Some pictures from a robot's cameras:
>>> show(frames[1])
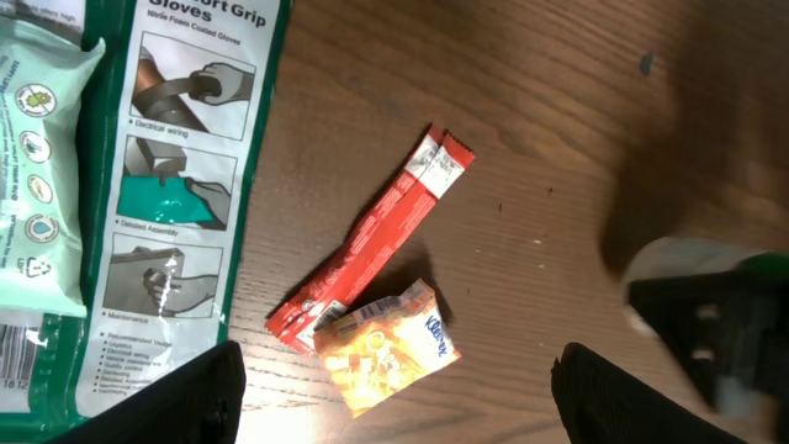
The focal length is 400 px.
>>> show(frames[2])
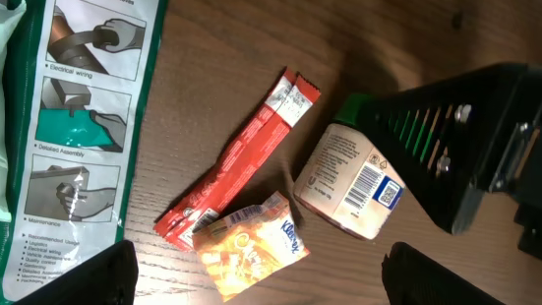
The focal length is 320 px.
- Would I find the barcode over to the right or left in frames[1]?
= left
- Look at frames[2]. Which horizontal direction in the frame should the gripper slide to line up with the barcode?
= right
